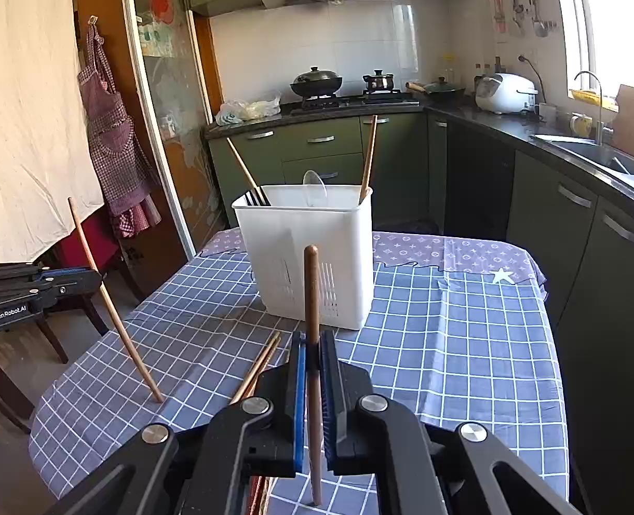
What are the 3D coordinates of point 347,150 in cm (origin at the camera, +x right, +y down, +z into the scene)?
(17.5, -61.6, 176.7)

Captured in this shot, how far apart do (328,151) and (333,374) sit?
179.5 centimetres

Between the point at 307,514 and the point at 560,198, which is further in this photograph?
the point at 560,198

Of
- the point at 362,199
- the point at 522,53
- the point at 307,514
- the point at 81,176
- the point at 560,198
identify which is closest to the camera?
the point at 307,514

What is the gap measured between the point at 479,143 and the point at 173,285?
3.963 feet

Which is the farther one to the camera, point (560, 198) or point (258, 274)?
point (560, 198)

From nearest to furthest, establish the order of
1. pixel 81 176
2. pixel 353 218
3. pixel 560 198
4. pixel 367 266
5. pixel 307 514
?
pixel 307 514
pixel 353 218
pixel 367 266
pixel 560 198
pixel 81 176

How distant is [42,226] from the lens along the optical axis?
800 mm

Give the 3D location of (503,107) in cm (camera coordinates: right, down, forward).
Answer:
(91.1, -73.5, 123.8)

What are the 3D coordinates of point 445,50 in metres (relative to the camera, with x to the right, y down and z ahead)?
(0.953, -1.531, 1.859)

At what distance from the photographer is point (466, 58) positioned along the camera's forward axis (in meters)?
1.703

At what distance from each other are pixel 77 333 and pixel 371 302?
193.3cm

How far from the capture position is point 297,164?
5.930ft

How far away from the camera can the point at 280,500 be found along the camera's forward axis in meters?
0.208

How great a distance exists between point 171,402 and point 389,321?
0.275 metres

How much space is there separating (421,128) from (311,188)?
1.615 metres

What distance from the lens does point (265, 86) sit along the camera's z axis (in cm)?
200.6

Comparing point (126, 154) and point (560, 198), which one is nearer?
point (560, 198)

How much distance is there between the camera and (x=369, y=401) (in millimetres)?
80

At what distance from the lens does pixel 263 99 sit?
205.0 cm

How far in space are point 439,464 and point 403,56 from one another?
8.012 feet

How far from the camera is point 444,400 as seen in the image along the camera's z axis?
0.891ft

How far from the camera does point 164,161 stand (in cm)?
119.8
